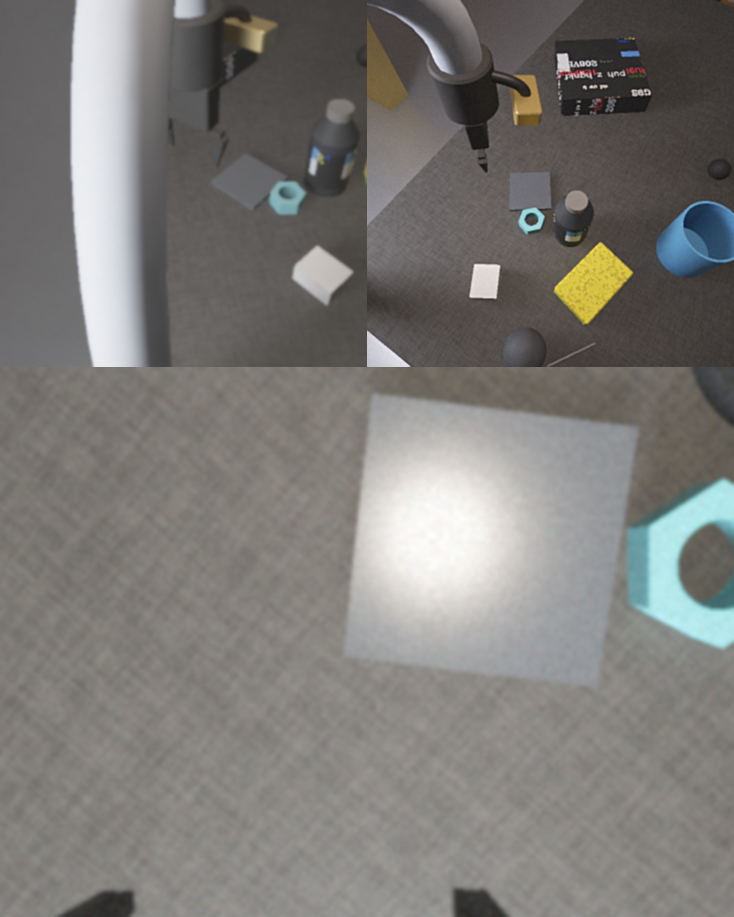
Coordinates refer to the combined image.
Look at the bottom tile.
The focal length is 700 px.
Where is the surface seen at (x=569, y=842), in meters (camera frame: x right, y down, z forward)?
(0.063, 0.062, 0.215)

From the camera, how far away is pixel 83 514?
211 millimetres

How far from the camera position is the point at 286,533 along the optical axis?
0.207 m

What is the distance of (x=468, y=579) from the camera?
198mm

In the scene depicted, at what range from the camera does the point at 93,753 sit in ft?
0.731

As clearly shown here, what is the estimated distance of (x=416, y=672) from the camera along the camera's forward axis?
210 mm

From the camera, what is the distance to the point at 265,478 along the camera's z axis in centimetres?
20.5

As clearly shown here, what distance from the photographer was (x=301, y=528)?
0.678 ft

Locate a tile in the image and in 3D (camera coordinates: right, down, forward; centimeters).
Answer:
[489,540], at (3.5, -2.9, 19.6)

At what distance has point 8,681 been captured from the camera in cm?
22.1
